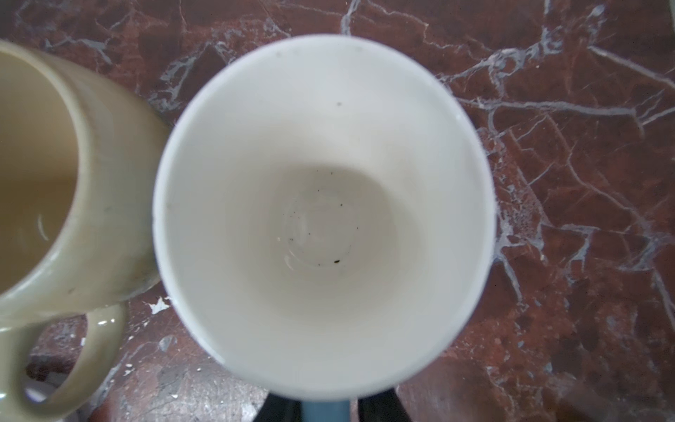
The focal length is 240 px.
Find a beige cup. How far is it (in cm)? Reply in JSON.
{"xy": [83, 136], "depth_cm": 7.5}
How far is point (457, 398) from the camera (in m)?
0.16
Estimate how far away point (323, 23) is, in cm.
18.7
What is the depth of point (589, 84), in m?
0.19
